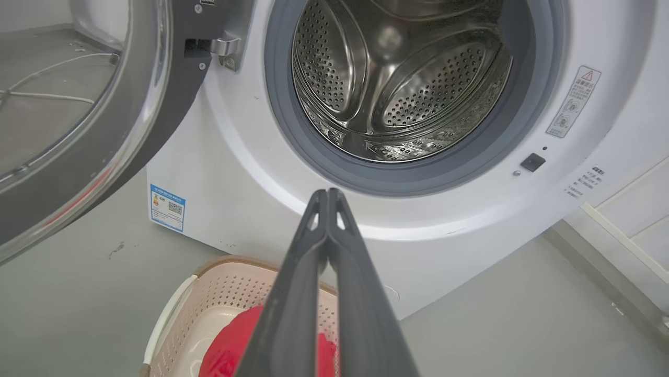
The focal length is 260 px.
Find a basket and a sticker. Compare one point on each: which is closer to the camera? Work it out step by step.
Basket: pixel (226, 288), depth ~ 46.5 cm
Sticker: pixel (588, 75), depth ~ 26.7 cm
Depths: 26.7 < 46.5
Answer: sticker
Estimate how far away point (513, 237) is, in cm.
39.4
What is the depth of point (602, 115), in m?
0.280
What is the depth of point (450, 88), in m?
0.678
